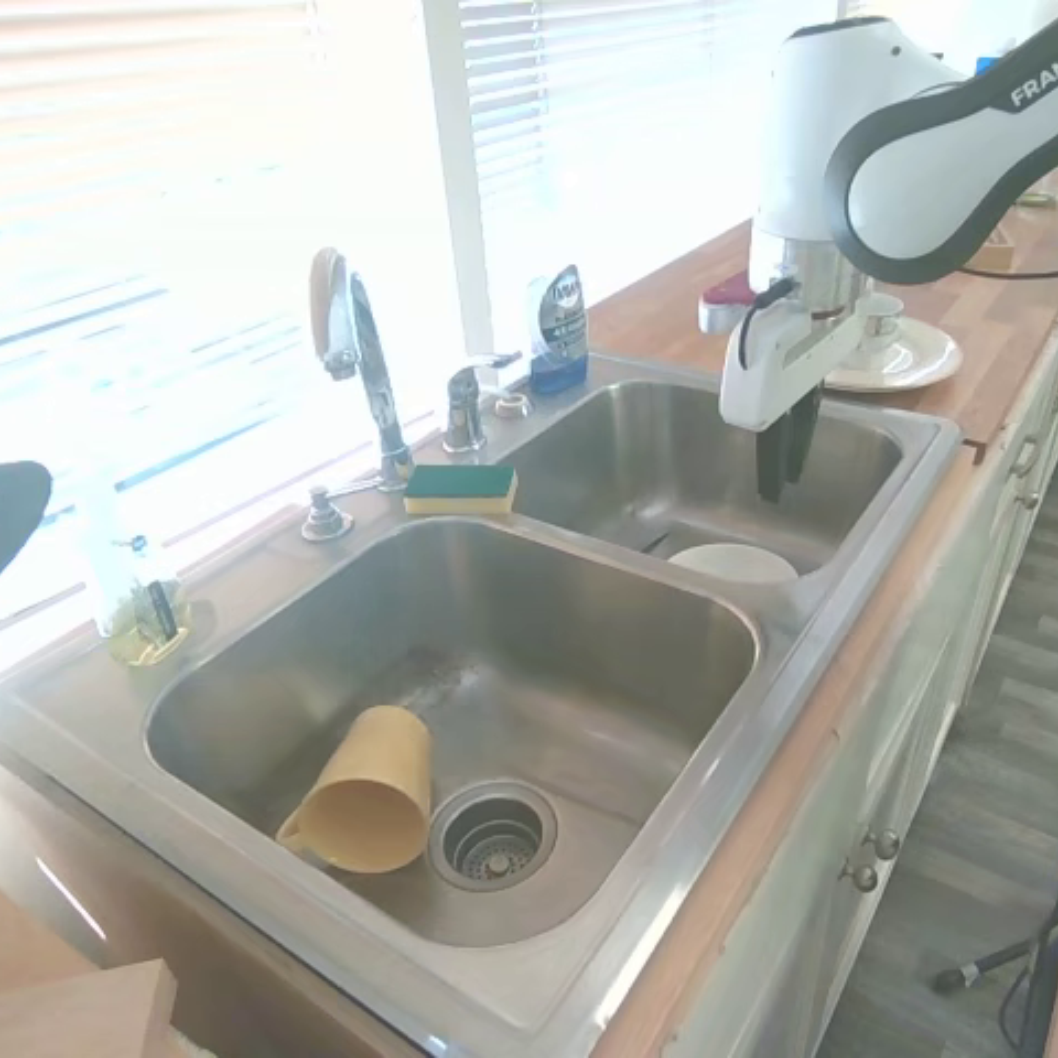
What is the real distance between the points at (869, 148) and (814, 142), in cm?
9.6
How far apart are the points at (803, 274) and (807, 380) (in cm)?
9.1
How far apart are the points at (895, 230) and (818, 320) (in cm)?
15.7
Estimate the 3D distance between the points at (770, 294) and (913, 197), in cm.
14.5
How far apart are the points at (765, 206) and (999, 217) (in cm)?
18.2
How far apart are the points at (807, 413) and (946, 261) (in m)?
0.248
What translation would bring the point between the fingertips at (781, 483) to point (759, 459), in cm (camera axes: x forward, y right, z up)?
-4.2, -2.6, 1.8
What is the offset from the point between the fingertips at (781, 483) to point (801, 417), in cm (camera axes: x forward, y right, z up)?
-1.5, 1.4, 5.5
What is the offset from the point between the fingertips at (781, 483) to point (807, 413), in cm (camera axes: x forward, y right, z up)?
-2.1, 1.8, 5.8
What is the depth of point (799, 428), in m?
0.742
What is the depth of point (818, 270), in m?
0.605
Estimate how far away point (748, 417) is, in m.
0.619
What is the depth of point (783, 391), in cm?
63.5
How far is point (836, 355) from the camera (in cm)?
71.0
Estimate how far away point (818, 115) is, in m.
0.554
